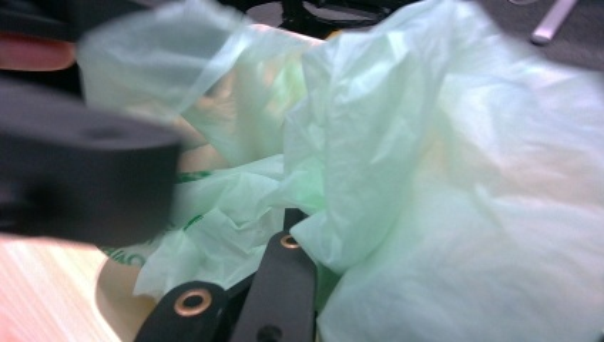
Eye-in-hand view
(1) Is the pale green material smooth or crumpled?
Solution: Crumpled
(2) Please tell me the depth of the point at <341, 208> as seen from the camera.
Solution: ~8.0 cm
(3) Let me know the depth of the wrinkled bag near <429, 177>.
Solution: ~9.2 cm
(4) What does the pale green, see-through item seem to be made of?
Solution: It seems to be made of thin plastic film.
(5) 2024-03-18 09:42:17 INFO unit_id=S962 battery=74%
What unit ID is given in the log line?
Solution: S962
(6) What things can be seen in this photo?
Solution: Pale green bag, black gripper parts, light wood-like surface, beige container, part of a finger
